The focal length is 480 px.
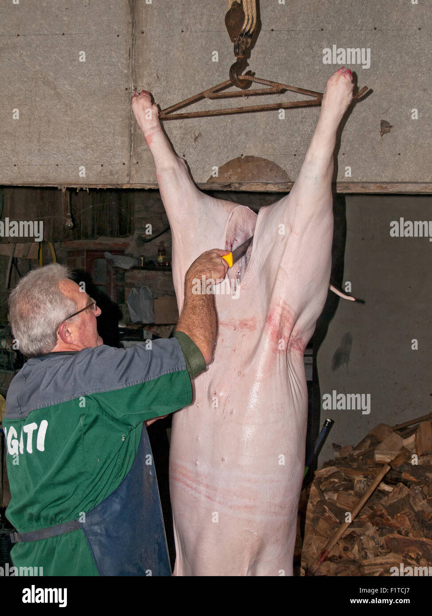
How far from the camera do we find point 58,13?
2359 millimetres

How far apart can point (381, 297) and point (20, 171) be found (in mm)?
4238

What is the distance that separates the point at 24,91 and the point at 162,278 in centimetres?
364

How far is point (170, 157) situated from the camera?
2.25 metres

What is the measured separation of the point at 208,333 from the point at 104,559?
1001 mm

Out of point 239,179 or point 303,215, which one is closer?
point 303,215

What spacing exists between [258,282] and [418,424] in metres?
4.21

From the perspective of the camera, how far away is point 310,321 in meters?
2.04

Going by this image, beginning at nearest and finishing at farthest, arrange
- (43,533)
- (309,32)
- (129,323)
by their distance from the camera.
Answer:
(43,533) → (309,32) → (129,323)

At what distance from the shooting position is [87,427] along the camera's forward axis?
1779mm

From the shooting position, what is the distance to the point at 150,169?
242 cm

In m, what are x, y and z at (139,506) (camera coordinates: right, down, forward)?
(-0.32, 0.84, 2.04)

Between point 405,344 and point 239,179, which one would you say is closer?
point 239,179

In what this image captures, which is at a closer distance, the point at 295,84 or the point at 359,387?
the point at 295,84

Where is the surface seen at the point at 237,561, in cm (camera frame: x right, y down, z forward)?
(9, 102, 193)

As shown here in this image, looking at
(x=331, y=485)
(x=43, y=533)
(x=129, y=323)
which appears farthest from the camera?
(x=129, y=323)

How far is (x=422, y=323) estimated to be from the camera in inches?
215

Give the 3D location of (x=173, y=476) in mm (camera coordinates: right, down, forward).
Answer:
(-185, 739, 2104)

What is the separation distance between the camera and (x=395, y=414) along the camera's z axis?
5.48m

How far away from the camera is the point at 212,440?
1.98 metres

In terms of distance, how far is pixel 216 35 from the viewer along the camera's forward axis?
230cm

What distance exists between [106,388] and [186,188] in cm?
102

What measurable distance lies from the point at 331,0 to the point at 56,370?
208 cm
